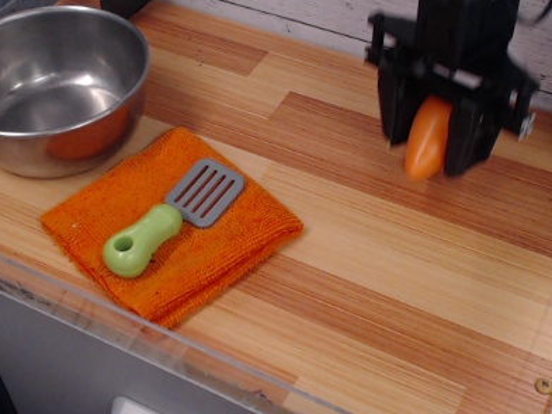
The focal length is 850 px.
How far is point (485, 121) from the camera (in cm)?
42.0
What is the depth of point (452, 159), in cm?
44.0
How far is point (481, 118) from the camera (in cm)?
41.6
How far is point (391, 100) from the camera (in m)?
0.456
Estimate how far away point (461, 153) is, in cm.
43.3
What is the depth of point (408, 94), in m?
0.458
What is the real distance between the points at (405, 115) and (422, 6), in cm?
7.1
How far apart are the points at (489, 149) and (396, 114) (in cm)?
5.2
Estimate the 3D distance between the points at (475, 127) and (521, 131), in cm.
2.2
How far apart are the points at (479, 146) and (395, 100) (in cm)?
5.0
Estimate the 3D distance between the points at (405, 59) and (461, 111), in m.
0.047
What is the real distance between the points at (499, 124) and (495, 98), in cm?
1.3
